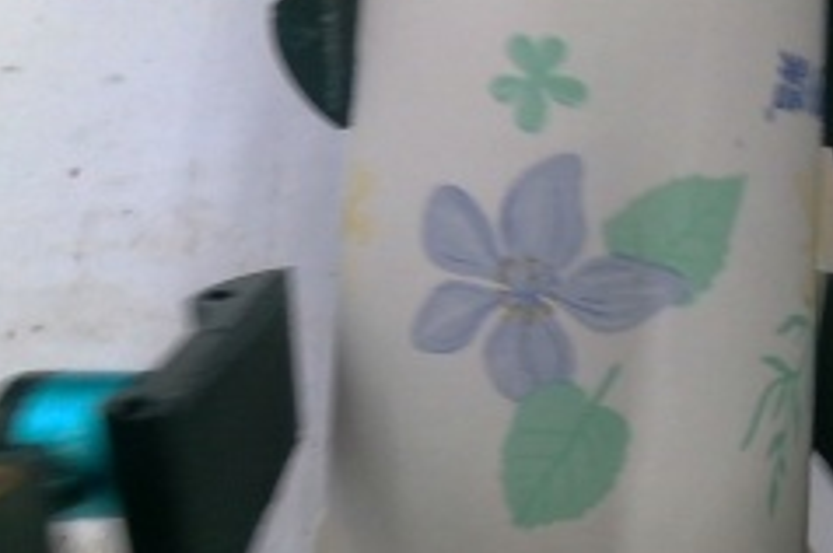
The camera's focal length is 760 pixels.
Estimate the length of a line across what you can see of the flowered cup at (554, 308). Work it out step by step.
Actual span: about 4.7 cm
Opposite edges: (342, 307), (814, 310)
Apparent span = sqrt((814 - 342)^2 + (310 - 307)^2) = 472 px
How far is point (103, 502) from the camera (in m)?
0.072
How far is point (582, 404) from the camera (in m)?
0.067
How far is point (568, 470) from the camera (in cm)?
6.7
